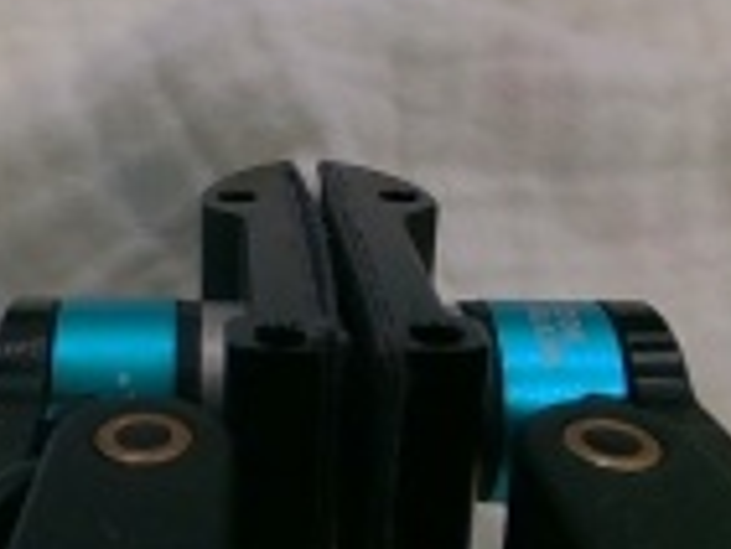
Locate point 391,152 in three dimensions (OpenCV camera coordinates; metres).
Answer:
(0.002, -0.013, 0.122)

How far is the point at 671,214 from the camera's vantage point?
0.128 meters

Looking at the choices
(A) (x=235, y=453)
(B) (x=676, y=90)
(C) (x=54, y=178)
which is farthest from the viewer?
(B) (x=676, y=90)

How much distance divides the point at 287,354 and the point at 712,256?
0.064m

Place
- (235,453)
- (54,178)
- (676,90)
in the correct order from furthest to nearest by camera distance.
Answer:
(676,90)
(54,178)
(235,453)

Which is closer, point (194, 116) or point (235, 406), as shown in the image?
point (235, 406)

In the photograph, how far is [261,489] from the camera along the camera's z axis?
0.265 feet

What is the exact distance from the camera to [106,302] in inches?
3.42

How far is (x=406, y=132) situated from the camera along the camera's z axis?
12.4cm

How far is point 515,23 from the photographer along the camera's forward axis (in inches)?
5.36

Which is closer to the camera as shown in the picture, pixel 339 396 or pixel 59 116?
pixel 339 396

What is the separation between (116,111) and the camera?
113 millimetres

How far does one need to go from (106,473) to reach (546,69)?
3.18 inches

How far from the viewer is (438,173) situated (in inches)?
4.85

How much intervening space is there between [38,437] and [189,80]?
0.155 ft

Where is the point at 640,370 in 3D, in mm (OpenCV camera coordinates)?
(20, 7, 87)

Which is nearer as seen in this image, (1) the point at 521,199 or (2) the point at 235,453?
(2) the point at 235,453

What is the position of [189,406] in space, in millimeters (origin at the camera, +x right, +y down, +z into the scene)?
(-12, 9, 76)

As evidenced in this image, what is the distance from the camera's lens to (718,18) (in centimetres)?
15.2

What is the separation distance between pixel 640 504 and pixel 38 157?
6.7cm

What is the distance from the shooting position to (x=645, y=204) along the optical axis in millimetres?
127

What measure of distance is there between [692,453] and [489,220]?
0.162 ft

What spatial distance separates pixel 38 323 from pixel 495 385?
3.4 centimetres
